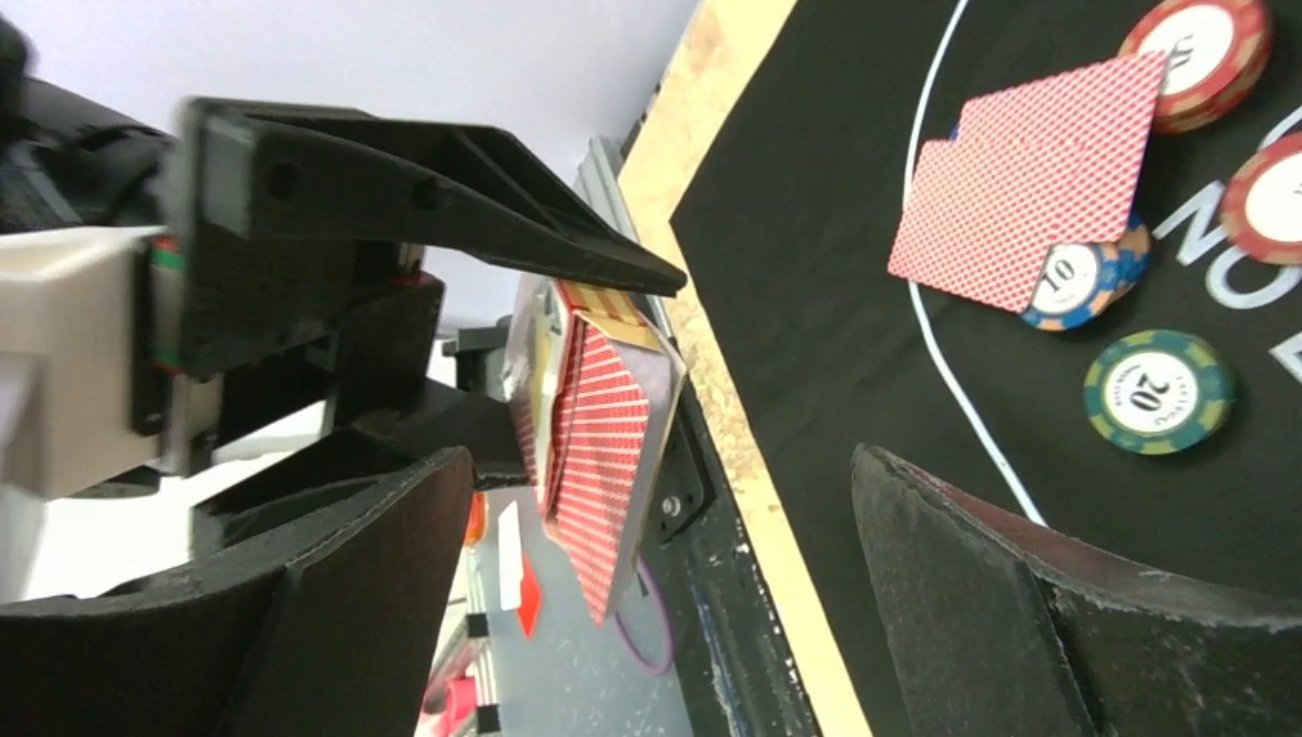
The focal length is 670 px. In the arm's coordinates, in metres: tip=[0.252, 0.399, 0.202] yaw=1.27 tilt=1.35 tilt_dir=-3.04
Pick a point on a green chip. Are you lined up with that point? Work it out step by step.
Green chip: pixel (1159, 383)
Going straight down, the gripper lands at: (654, 495)
Error right in the picture: about 0.037 m
Error up in the picture: about 0.043 m
Picture right, in the arm's axes = (cos(yaw), sin(yaw)) = (cos(1.27), sin(1.27)) = (0.296, 0.955)
Picture up, in the arm's axes = (-sin(yaw), cos(yaw)) = (-0.955, 0.296)
Move = error right * picture right + error up * picture up = 0.037 * (0.296, 0.955) + 0.043 * (-0.955, 0.296) = (-0.030, 0.048) m
Target = tip + move = (0.252, 0.399) + (-0.030, 0.048) = (0.222, 0.447) m
Distance to move = sqrt((-0.030)^2 + 0.048^2) = 0.057 m
Lined up (within 0.02 m)? 0.057 >= 0.02, so no
